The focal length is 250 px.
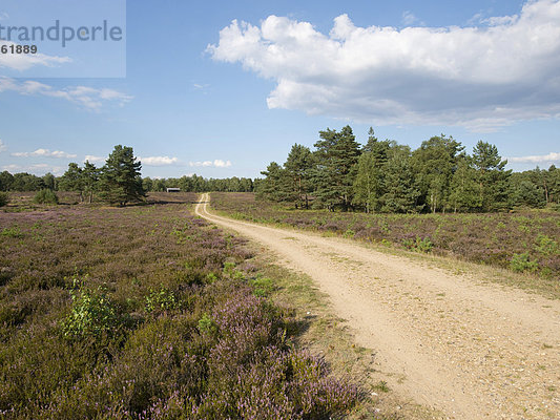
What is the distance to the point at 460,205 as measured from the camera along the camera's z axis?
145 ft

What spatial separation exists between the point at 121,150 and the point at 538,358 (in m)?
68.9

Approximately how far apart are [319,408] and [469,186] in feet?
173

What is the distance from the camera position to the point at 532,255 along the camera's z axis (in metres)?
11.6

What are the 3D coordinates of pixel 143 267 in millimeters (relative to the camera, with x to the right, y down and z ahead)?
(-5369, 2258, 9823)

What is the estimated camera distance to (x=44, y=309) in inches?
239

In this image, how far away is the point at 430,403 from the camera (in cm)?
368

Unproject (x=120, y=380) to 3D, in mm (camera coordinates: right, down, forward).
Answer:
(-2221, 2380, 3478)

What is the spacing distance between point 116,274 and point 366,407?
8.88 meters

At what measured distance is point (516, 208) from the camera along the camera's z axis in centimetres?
6105

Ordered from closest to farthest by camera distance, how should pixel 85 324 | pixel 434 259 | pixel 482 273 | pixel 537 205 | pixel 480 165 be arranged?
pixel 85 324, pixel 482 273, pixel 434 259, pixel 480 165, pixel 537 205

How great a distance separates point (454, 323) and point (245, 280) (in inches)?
248

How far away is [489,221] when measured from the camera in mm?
24609

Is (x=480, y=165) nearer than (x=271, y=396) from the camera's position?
No

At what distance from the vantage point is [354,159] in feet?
143

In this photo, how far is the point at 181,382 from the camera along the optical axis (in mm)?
3701

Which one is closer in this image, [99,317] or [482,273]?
[99,317]

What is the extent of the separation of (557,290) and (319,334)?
821 centimetres

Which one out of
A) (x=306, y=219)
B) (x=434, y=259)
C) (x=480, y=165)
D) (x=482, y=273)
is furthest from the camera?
(x=480, y=165)

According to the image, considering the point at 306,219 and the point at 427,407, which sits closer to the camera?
the point at 427,407

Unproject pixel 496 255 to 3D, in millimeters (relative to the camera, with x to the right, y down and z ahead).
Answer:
(10520, 2220, 11890)

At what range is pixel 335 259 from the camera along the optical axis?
12.1 meters

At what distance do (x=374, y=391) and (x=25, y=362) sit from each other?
17.8 ft
